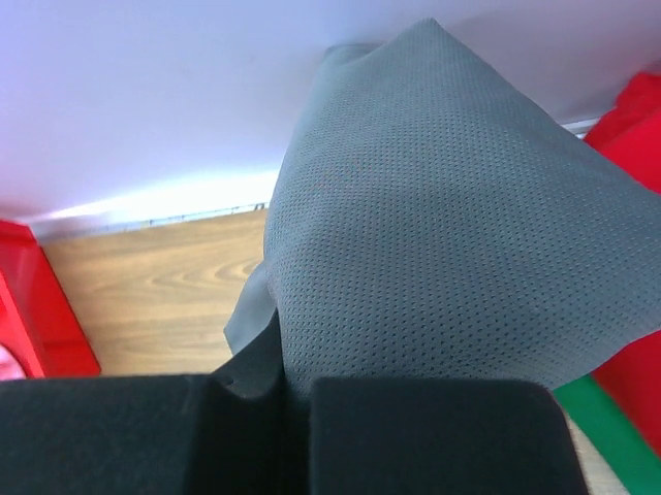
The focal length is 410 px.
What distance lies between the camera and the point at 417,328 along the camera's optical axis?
0.080m

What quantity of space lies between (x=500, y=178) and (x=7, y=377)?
0.644 m

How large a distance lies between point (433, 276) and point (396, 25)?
176 millimetres

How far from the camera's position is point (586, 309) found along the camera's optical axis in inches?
3.25

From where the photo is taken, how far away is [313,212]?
103 mm

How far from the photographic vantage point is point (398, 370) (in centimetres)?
7.8

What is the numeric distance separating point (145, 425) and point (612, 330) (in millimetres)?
92

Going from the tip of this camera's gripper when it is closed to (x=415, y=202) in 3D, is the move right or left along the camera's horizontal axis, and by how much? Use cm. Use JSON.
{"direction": "right", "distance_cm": 2.6}

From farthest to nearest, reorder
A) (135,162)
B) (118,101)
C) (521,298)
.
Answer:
(135,162), (118,101), (521,298)

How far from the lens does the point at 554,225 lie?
0.293 ft

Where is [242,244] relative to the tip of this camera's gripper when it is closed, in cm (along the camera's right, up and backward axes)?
(-8.9, 2.5, -27.5)

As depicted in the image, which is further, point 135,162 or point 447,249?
point 135,162

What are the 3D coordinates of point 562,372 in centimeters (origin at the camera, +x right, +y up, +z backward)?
(4.8, -2.6, -8.4)

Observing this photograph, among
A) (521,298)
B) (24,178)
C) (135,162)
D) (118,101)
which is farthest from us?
(24,178)

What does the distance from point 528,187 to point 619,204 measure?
0.022 metres

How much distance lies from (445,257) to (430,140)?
1.42 inches

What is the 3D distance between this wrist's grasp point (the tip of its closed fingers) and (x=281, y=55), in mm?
158

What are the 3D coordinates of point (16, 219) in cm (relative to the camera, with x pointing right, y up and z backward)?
(-43.1, 4.2, -54.4)

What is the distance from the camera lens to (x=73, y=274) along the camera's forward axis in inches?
20.60

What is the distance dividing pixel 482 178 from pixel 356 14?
148 mm

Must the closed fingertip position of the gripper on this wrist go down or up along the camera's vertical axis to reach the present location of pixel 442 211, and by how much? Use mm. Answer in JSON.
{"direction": "up", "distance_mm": 28}

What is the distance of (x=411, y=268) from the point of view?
0.087 metres

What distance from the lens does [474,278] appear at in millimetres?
84

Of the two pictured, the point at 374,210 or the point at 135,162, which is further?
the point at 135,162

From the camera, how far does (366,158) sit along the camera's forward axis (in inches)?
4.26

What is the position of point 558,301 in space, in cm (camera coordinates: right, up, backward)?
(4.6, -1.1, -8.2)
